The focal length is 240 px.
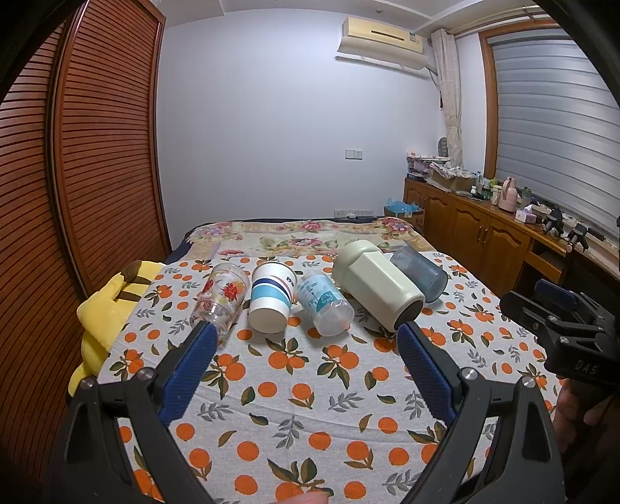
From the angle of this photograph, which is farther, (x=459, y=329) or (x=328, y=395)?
(x=459, y=329)

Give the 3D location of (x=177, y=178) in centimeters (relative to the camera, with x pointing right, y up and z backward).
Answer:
(-125.9, 75.6, -195.4)

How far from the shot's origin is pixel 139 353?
0.797 feet

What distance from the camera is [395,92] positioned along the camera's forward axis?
185.6 cm

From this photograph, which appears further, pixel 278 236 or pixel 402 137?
pixel 402 137

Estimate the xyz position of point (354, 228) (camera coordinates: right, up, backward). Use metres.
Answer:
(0.288, 0.183, -1.473)

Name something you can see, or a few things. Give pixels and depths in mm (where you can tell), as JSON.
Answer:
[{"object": "orange-print cloth", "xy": [295, 392], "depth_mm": 228}, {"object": "wooden cabinet", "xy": [484, 240], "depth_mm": 1293}, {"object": "yellow plush toy", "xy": [109, 310], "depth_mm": 394}, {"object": "large cream tumbler", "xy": [378, 289], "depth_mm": 304}, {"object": "slatted wooden wardrobe", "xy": [78, 175]}, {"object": "blue-grey cup", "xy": [419, 273], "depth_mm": 366}]

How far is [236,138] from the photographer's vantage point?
189.6cm

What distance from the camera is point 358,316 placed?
0.35 meters

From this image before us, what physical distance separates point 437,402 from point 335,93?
2.37 metres

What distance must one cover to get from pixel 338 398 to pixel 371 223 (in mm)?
1434

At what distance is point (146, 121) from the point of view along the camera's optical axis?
85.5 cm

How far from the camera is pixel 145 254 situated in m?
0.97

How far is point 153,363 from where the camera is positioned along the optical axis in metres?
0.23

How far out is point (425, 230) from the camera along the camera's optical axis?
2013 mm

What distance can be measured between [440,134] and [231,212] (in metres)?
2.40

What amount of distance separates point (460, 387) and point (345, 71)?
2.47 m
